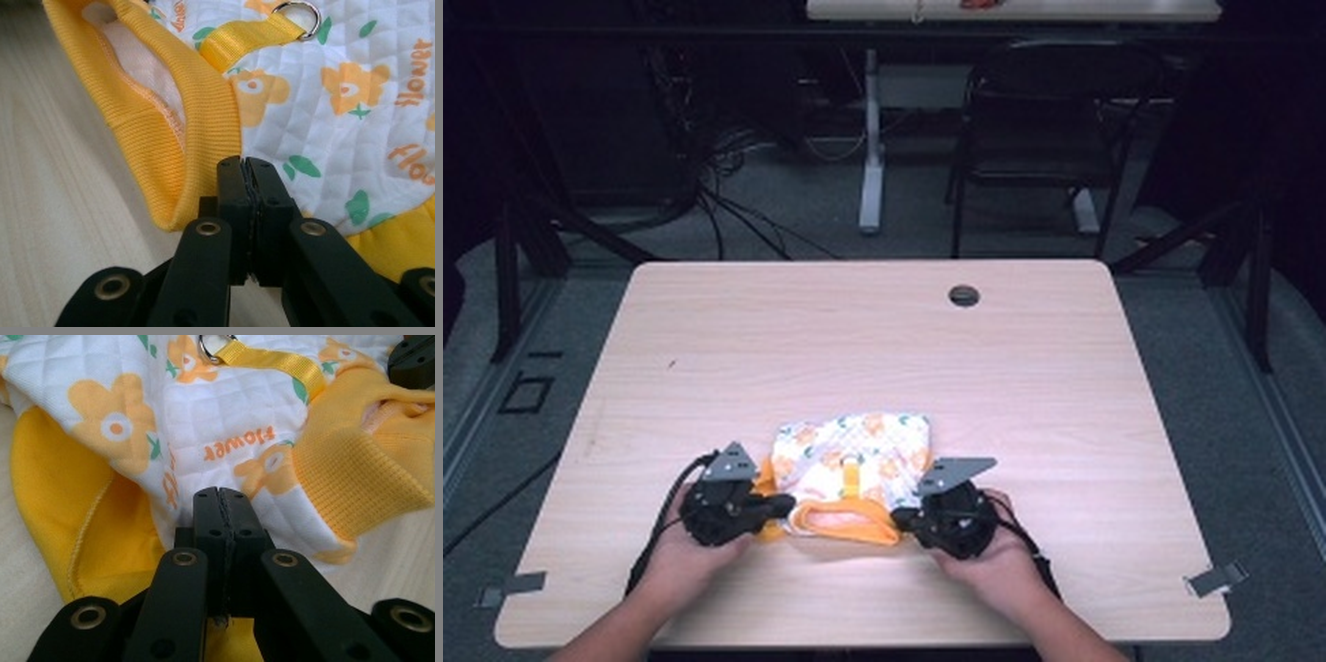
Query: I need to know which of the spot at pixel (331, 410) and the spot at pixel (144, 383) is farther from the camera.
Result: The spot at pixel (331, 410) is deeper.
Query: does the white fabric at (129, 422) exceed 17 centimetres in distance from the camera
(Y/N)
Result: N.
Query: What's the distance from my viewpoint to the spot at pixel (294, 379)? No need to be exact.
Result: Looks like 11 centimetres.
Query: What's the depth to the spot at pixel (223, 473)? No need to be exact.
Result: 10 centimetres or so.
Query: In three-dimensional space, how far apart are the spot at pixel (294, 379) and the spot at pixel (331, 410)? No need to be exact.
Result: Just about 2 centimetres.
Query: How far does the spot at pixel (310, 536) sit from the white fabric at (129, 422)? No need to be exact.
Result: Looks like 6 centimetres.
